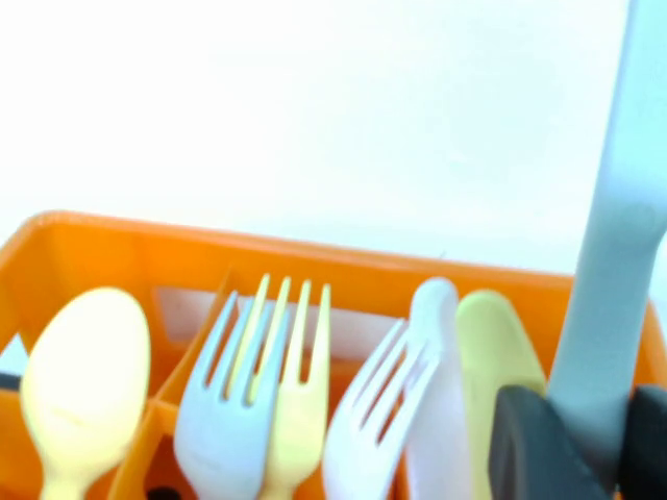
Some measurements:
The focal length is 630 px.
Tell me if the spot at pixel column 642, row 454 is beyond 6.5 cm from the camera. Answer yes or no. Yes
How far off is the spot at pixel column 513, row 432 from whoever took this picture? 9.8 cm
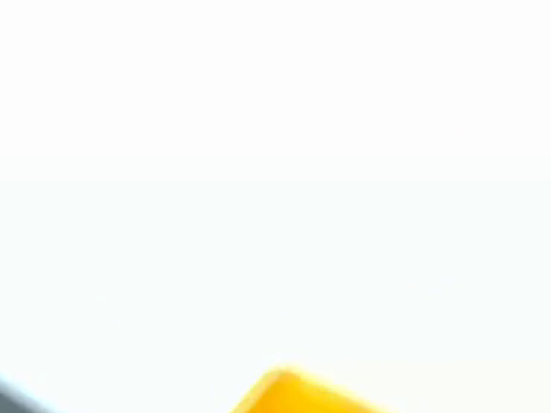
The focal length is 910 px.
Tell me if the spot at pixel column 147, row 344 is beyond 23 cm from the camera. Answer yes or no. Yes
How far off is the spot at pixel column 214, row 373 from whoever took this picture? 46.4 cm
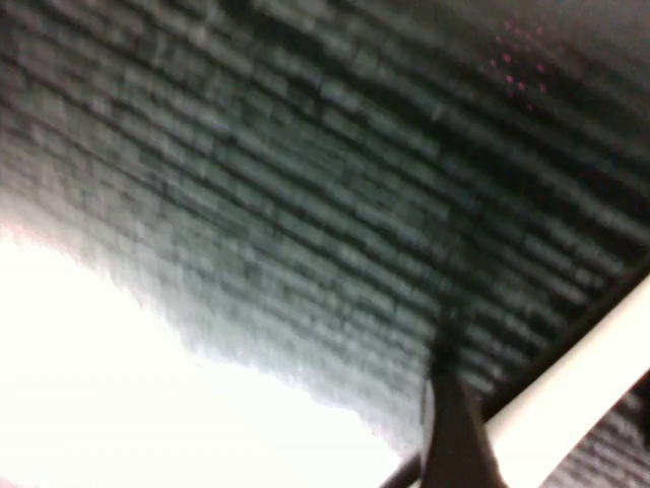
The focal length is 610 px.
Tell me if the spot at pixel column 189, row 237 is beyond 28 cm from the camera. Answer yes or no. No
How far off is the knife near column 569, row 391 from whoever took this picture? 11.6 cm
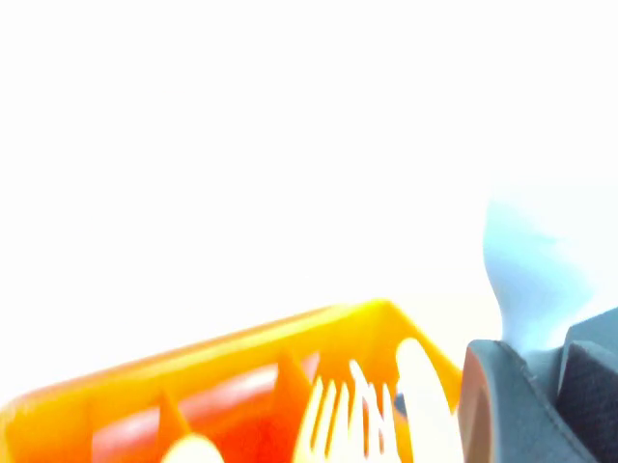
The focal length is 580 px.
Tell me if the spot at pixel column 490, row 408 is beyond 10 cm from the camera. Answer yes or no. No
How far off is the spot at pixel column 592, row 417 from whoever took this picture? 9.9 cm
